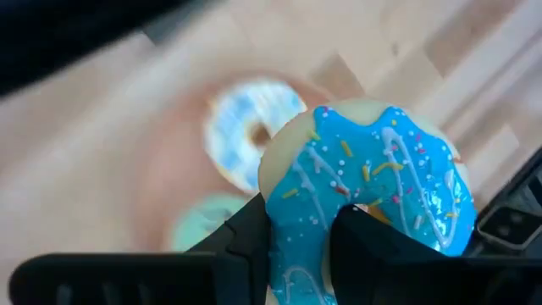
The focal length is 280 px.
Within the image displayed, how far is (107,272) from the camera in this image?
34mm

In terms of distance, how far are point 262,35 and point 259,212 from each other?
0.649ft

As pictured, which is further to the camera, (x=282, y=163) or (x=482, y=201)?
(x=482, y=201)

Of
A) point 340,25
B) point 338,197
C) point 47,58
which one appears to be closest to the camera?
point 338,197

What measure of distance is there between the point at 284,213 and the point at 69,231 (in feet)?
0.72

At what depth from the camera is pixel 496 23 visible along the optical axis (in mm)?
292

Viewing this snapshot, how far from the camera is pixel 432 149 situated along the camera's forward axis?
0.292 ft

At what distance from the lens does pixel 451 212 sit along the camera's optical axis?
0.09m

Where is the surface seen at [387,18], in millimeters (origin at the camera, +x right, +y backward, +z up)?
(110, -262, 133)

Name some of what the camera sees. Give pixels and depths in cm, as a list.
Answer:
- light blue donut [372, 183]: 8.3 cm

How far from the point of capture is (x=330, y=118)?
8.8cm

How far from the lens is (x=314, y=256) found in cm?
8.3

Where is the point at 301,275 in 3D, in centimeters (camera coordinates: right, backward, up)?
(0.9, -8.4, -3.7)

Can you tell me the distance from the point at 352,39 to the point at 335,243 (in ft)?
0.75

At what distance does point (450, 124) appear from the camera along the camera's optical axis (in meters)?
0.29

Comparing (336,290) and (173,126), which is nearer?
(336,290)

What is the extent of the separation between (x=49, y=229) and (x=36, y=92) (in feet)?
0.35

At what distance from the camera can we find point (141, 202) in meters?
0.23
